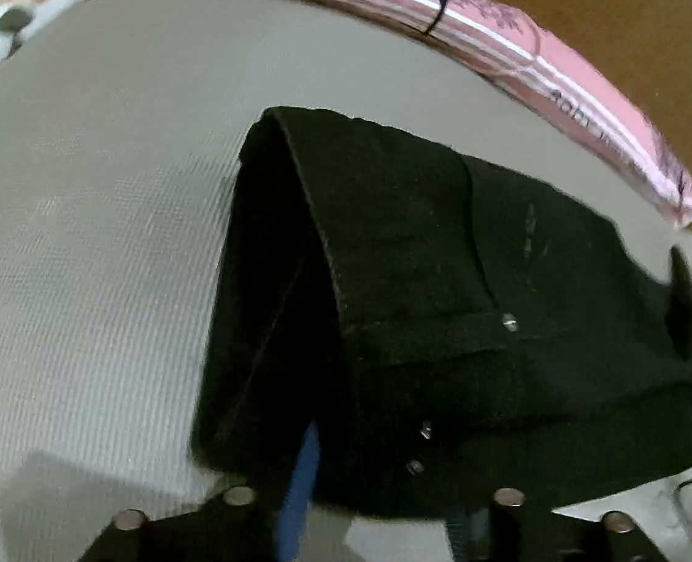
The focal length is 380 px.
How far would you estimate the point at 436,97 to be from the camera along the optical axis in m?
0.346

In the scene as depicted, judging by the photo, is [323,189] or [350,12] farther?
[350,12]

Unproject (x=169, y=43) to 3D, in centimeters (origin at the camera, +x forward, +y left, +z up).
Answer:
(25.4, 15.4, 20.9)

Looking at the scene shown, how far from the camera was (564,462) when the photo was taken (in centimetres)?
15.5

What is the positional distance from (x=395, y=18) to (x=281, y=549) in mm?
517

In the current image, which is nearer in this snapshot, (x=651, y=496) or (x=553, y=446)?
(x=553, y=446)

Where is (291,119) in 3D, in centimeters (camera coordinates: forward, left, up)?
(14.9, 2.4, 6.8)

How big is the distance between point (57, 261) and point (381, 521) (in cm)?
18.9

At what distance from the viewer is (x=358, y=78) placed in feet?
1.019

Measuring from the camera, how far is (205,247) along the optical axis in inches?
6.83

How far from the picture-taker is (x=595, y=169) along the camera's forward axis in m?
0.458

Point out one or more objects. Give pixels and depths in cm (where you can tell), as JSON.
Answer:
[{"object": "beige sheet", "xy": [62, 278], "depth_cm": 13.9}, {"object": "white floral cloth", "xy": [2, 3]}, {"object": "black pants", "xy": [431, 278]}, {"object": "pink striped blanket", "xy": [492, 21], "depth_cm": 38.6}]

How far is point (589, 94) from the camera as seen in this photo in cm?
42.7

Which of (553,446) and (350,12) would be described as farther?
(350,12)

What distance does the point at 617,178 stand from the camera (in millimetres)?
493

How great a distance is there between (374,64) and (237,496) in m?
0.382

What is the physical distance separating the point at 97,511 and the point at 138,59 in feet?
1.000

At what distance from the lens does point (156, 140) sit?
0.644 ft
